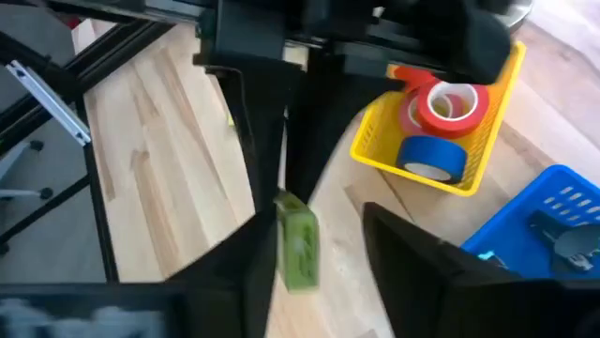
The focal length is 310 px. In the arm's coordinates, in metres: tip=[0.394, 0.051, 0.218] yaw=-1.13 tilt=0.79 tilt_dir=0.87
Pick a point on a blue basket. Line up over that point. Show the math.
Blue basket: pixel (561, 193)
Going straight down, the gripper lands at: (395, 258)
Gap right in the picture ~ 0.139 m
Gap up in the picture ~ 0.046 m
Picture right, in the arm's axes = (cos(yaw), sin(yaw)) = (cos(-1.13), sin(-1.13)) = (0.427, -0.904)
Picture up, in the arm's axes = (-sin(yaw), cos(yaw)) = (0.904, 0.427)
Move = gap right * picture right + gap up * picture up = 0.139 * (0.427, -0.904) + 0.046 * (0.904, 0.427) = (0.101, -0.106) m
New position = tip + move = (0.394, 0.051) + (0.101, -0.106) = (0.495, -0.055) m
Length of the move = sqrt(0.101**2 + (-0.106)**2) = 0.146 m
Lined up already (within 0.02 m)? 0.146 >= 0.02, so no
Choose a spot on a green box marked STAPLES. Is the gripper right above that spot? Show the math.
Green box marked STAPLES: pixel (298, 231)
Going straight down, the gripper lands at: (395, 258)
Gap right in the picture ~ -0.010 m
Gap up in the picture ~ -0.004 m
Picture right, in the arm's axes = (cos(yaw), sin(yaw)) = (cos(-1.13), sin(-1.13)) = (0.427, -0.904)
Picture up, in the arm's axes = (-sin(yaw), cos(yaw)) = (0.904, 0.427)
Move = gap right * picture right + gap up * picture up = -0.010 * (0.427, -0.904) + (-0.004) * (0.904, 0.427) = (-0.008, 0.007) m
New position = tip + move = (0.394, 0.051) + (-0.008, 0.007) = (0.386, 0.058) m
Length of the move = sqrt((-0.008)**2 + 0.007**2) = 0.011 m
Lined up (within 0.02 m)? 0.011 < 0.02, so yes
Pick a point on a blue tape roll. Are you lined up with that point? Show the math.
Blue tape roll: pixel (432, 158)
Going straight down, the gripper lands at: (395, 258)
Gap right in the picture ~ 0.045 m
Gap up in the picture ~ 0.079 m
Picture right, in the arm's axes = (cos(yaw), sin(yaw)) = (cos(-1.13), sin(-1.13)) = (0.427, -0.904)
Picture up, in the arm's axes = (-sin(yaw), cos(yaw)) = (0.904, 0.427)
Move = gap right * picture right + gap up * picture up = 0.045 * (0.427, -0.904) + 0.079 * (0.904, 0.427) = (0.091, -0.007) m
New position = tip + move = (0.394, 0.051) + (0.091, -0.007) = (0.485, 0.044) m
Length of the move = sqrt(0.091**2 + (-0.007)**2) = 0.091 m
Lined up (within 0.02 m)? 0.091 >= 0.02, so no
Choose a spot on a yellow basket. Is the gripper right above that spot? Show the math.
Yellow basket: pixel (380, 136)
Going straight down, the gripper lands at: (395, 258)
Gap right in the picture ~ -0.002 m
Gap up in the picture ~ 0.125 m
Picture right, in the arm's axes = (cos(yaw), sin(yaw)) = (cos(-1.13), sin(-1.13)) = (0.427, -0.904)
Picture up, in the arm's axes = (-sin(yaw), cos(yaw)) = (0.904, 0.427)
Move = gap right * picture right + gap up * picture up = -0.002 * (0.427, -0.904) + 0.125 * (0.904, 0.427) = (0.112, 0.055) m
New position = tip + move = (0.394, 0.051) + (0.112, 0.055) = (0.506, 0.106) m
Length of the move = sqrt(0.112**2 + 0.055**2) = 0.125 m
Lined up (within 0.02 m)? 0.125 >= 0.02, so no
